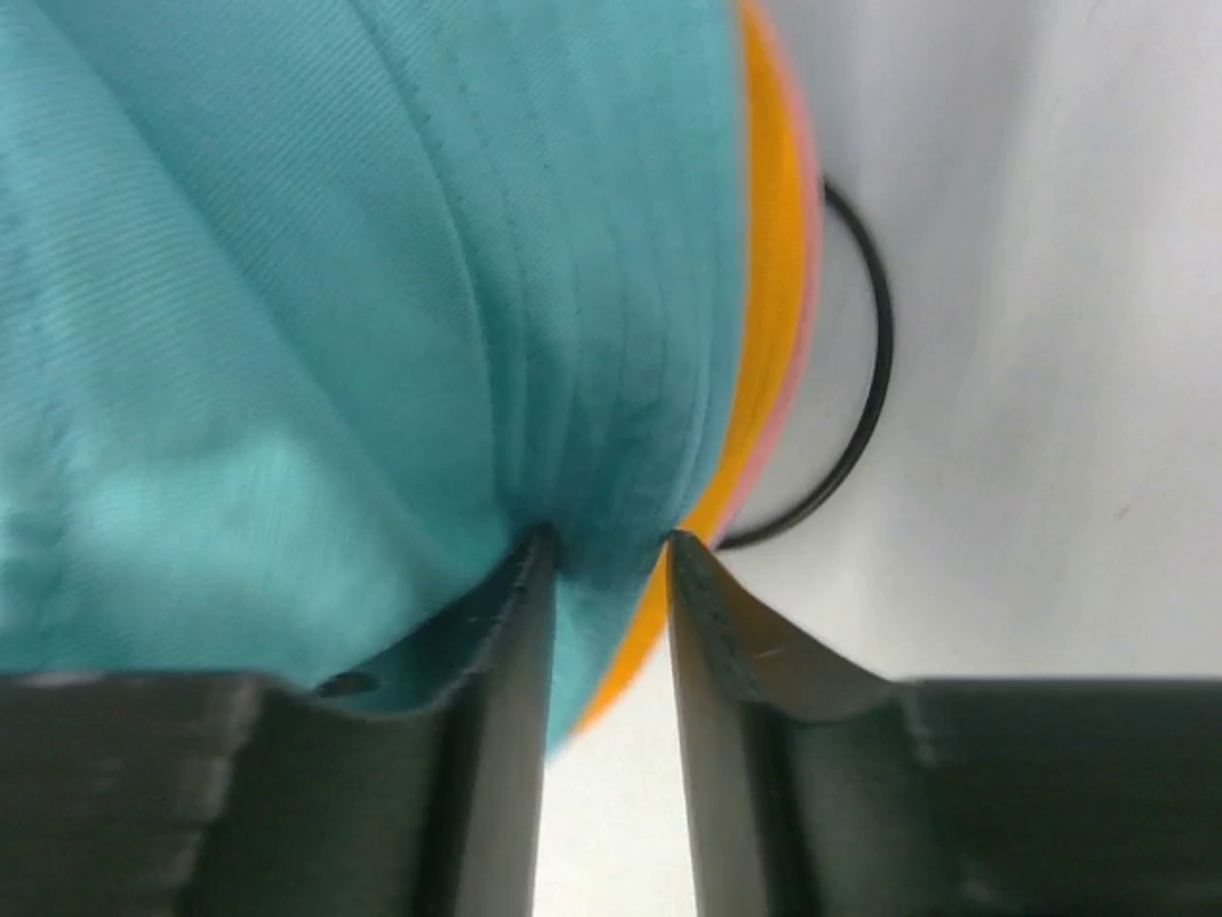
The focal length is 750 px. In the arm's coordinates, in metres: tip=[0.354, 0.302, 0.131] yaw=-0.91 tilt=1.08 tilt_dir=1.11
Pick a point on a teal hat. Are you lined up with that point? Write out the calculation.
Teal hat: at (371, 277)
Spot straight below the gripper: (610, 530)
Error right in the image ≈ -0.016 m
Error up in the image ≈ 0.045 m
Image right, in the arm's axes = (cos(yaw), sin(yaw)) = (cos(-0.91), sin(-0.91)) = (0.614, -0.790)
Image up, in the arm's axes = (-sin(yaw), cos(yaw)) = (0.790, 0.614)
Move = error right · image right + error up · image up = -0.016 · (0.614, -0.790) + 0.045 · (0.790, 0.614) = (0.026, 0.040) m
Goal = tip + move = (0.354, 0.302) + (0.026, 0.040) = (0.380, 0.342) m
Length of the move = √(0.026² + 0.040²) = 0.048 m
Lined up (within 0.02 m)? 0.048 ≥ 0.02, so no
